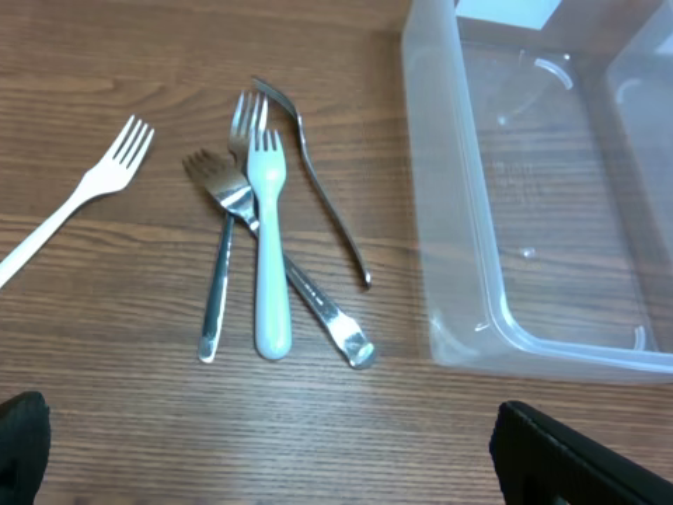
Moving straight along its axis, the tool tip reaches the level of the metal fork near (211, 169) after 23.5 cm.
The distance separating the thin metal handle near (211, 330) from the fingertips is 18.5 cm.
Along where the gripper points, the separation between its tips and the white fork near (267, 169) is 22.8 cm.
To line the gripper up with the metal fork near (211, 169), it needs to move 4.2 cm left.
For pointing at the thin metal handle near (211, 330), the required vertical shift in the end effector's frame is down.
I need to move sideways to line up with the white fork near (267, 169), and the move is 0.4 cm left.
